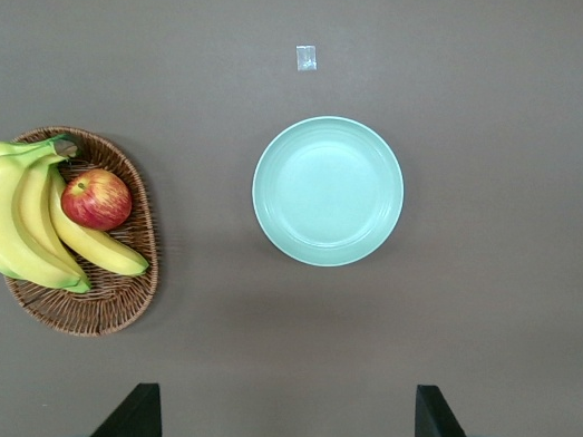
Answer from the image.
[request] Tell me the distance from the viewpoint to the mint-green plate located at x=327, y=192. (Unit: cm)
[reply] Seen from the camera, the mint-green plate located at x=327, y=192 lies at a depth of 59 centimetres.
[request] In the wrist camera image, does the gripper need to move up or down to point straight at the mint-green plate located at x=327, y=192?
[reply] In the camera picture, the vertical way to aim at the mint-green plate located at x=327, y=192 is up.
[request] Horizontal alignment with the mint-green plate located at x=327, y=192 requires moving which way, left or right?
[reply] To center on the mint-green plate located at x=327, y=192, the arm must translate right.
